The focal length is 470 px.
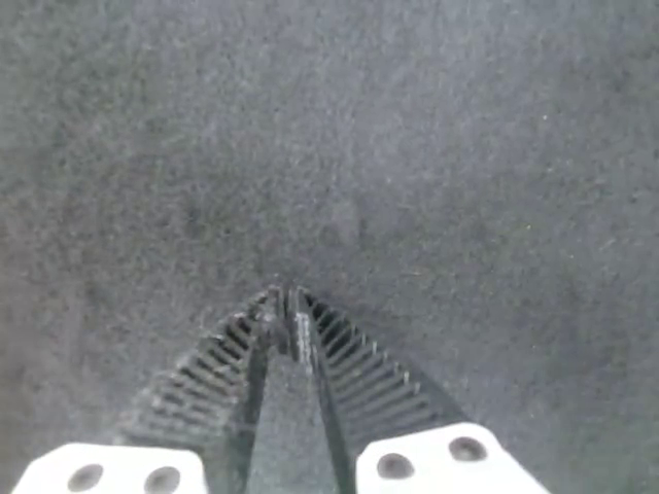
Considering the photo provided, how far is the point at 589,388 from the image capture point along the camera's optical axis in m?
0.135

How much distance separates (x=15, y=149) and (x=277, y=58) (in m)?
0.067

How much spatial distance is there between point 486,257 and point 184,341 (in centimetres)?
8.4

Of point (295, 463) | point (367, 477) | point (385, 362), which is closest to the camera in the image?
point (367, 477)

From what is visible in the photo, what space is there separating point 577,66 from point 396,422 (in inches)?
3.73

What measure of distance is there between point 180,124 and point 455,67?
0.223 feet

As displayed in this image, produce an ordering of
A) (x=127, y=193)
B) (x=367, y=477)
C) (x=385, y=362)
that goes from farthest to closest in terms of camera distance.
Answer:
(x=127, y=193) > (x=385, y=362) > (x=367, y=477)

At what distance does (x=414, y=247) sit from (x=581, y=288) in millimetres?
48

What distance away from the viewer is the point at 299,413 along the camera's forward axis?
133 mm

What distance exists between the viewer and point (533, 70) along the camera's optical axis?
11.4 cm

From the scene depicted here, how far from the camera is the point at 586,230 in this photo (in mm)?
124

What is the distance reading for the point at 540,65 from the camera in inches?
4.49

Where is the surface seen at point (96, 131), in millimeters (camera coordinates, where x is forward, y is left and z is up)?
(113, 55, 26)

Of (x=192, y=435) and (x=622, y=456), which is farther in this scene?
(x=622, y=456)

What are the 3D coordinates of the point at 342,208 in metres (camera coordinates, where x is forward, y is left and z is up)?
(0.120, -0.005, 0.008)

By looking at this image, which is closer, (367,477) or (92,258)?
(367,477)

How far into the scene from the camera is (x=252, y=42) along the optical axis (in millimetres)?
110

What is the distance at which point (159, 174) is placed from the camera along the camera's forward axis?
11.6 centimetres

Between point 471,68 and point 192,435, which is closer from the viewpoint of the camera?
point 192,435

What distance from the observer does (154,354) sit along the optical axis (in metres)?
0.127

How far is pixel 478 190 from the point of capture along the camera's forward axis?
0.395ft

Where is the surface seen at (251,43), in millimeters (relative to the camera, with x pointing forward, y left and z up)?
(110, 17, 46)

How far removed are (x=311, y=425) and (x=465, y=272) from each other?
0.061m
